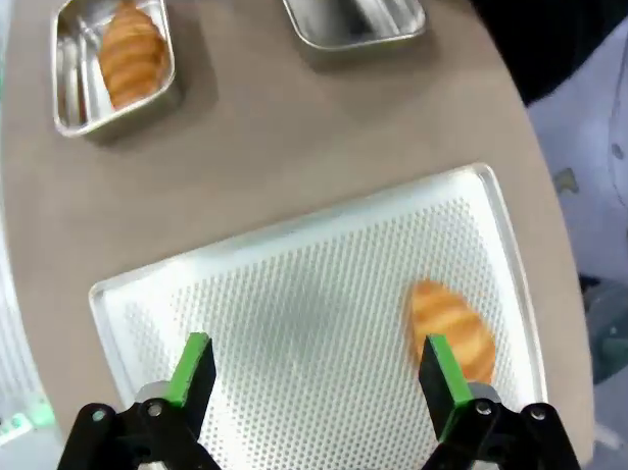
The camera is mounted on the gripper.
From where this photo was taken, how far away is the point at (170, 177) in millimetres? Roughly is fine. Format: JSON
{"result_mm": 327}
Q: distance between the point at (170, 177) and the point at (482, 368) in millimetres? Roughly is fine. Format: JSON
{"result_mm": 329}
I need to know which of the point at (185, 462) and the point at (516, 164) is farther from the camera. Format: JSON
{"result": "point at (516, 164)"}
